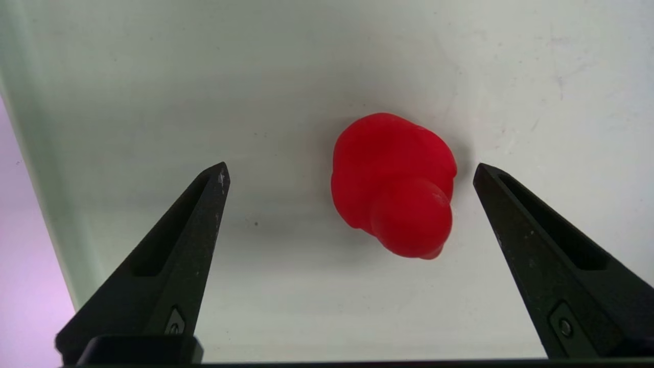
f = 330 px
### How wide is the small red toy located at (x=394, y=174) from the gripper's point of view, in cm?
4 cm

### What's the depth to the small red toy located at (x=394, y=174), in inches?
4 in

